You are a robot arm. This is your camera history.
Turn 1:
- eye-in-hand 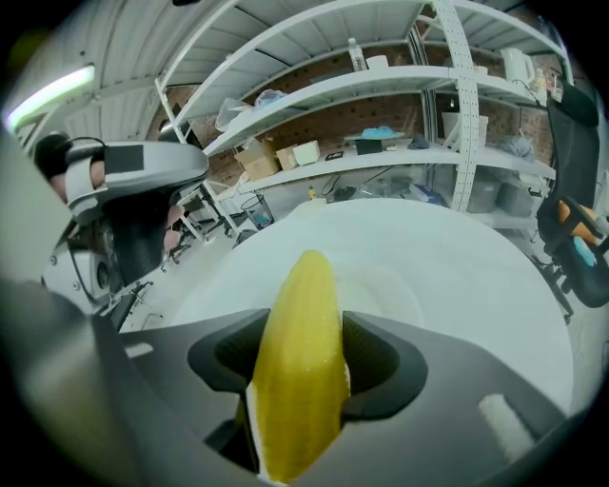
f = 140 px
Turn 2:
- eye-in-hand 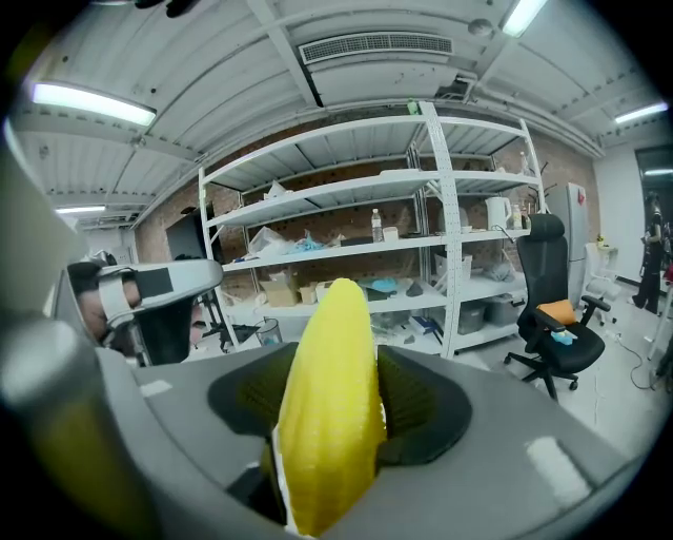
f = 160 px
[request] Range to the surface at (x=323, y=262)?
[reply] 1.67 m
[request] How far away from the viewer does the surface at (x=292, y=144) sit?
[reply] 0.95 m
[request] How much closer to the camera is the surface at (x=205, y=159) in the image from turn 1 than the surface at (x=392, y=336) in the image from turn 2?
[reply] 1.14 m
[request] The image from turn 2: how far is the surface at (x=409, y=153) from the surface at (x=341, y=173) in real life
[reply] 0.69 m
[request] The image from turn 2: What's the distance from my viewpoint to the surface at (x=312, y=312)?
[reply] 1.12 m
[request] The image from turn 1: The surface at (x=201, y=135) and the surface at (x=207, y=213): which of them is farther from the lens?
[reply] the surface at (x=207, y=213)
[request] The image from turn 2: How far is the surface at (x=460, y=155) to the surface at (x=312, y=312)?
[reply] 2.01 m
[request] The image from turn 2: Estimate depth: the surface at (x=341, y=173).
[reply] 1.44 m
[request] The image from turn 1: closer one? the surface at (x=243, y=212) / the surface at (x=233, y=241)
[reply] the surface at (x=233, y=241)
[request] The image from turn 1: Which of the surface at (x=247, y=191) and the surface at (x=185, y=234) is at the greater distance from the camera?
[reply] the surface at (x=185, y=234)
